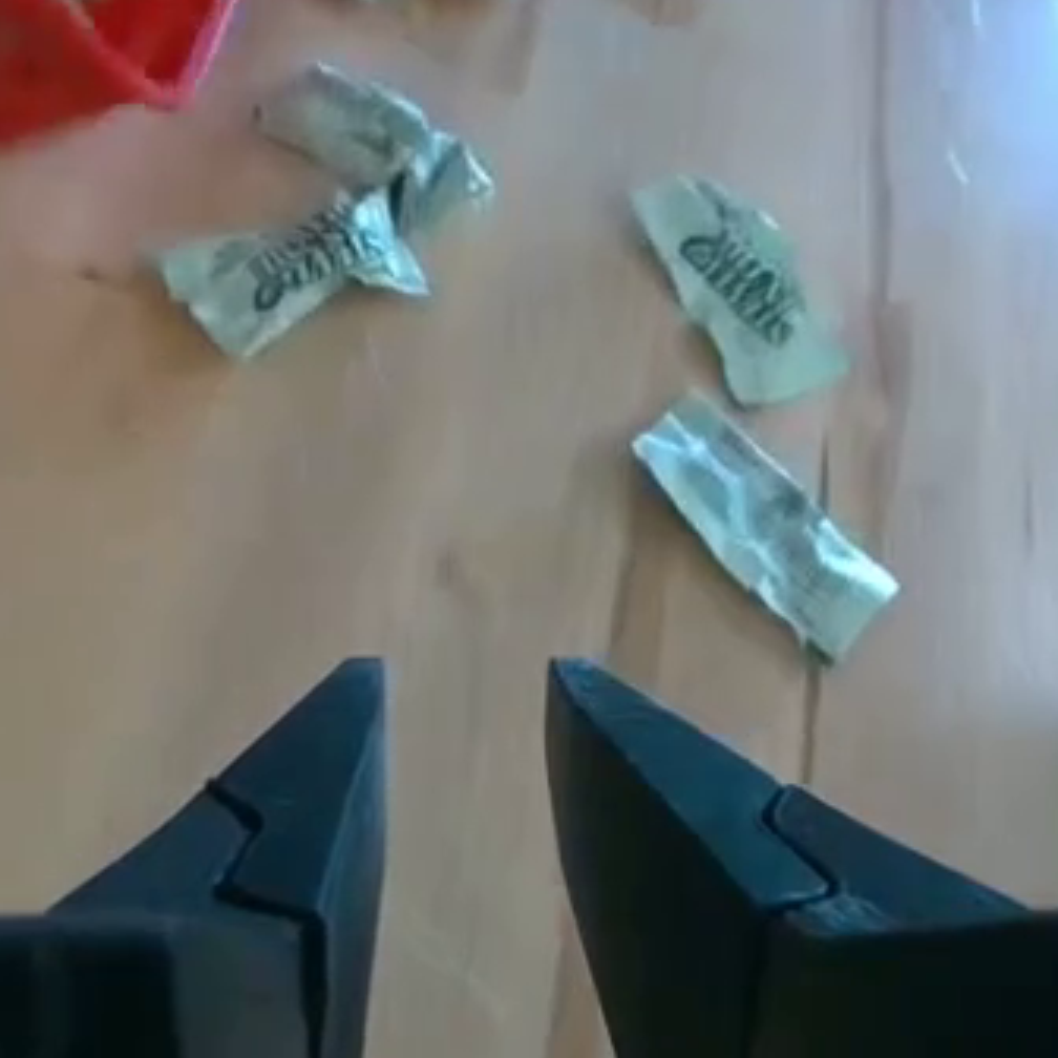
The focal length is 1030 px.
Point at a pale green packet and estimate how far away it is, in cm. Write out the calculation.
Location: (722, 244)
Edge pixels: (685, 176), (797, 395)
Apparent size = sqrt((797 - 685)**2 + (395 - 176)**2) = 246 px
True size ~ 6.0 cm
Distance from the camera = focal length * true size / apparent size = 1030 * 6.0 / 246 = 25.1 cm
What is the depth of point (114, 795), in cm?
16.6
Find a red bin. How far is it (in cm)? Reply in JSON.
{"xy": [14, 58], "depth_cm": 17.6}
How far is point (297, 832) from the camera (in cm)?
6.9
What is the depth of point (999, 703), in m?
0.219
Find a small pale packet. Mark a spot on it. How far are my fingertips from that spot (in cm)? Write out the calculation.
Where the fingertips would meet: pixel (488, 717), depth ~ 10.9 cm
Small pale packet: pixel (750, 511), depth ~ 21.4 cm
Ahead = object depth - fingertip depth = 21.4 - 10.9 = 10.5 cm
Right of the fingertips ~ 6.5 cm
Down from the fingertips ~ -2.5 cm
Straight-line distance = sqrt(ahead**2 + right**2 + down**2) = sqrt(10.5**2 + 6.5**2 + (-2.5)**2) = 12.6 cm
